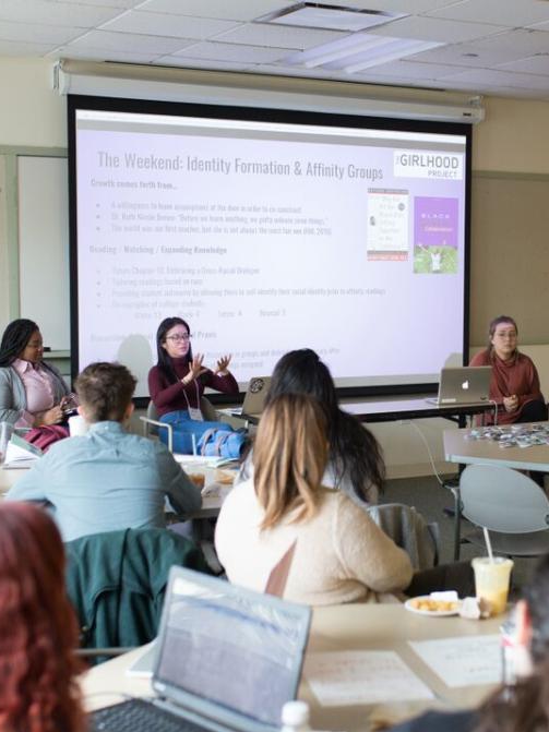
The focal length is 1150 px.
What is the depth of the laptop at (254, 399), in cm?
637.1
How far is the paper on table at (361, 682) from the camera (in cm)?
229.1
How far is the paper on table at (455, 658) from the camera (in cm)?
243.0
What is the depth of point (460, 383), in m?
6.863
